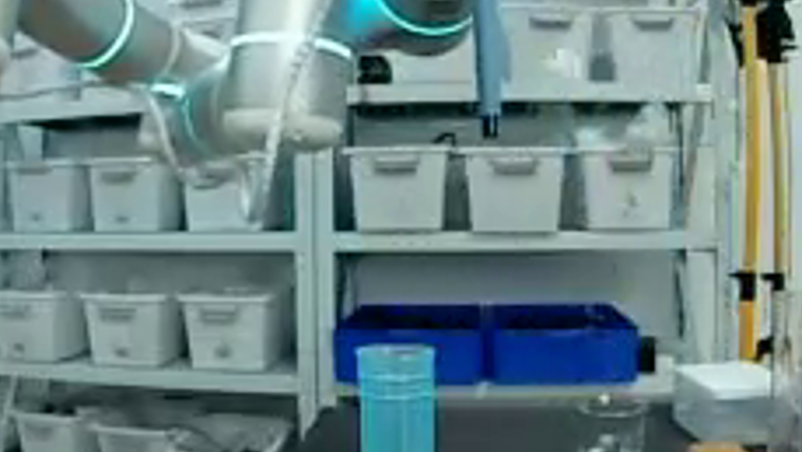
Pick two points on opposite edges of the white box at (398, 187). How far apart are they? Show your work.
Actual size: about 26.0 cm
Edge pixels: (351, 187), (446, 187)
Size in pixels = 446 - 351 = 95 px
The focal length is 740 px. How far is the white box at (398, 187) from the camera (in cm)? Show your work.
Depth = focal length * actual size / size in pixels = 740 * 26.0 / 95 = 202.5 cm
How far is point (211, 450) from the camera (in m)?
2.185
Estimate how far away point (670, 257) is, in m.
2.511
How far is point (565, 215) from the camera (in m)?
2.119
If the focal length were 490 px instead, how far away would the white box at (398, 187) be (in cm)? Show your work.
Depth = focal length * actual size / size in pixels = 490 * 26.0 / 95 = 134.1 cm
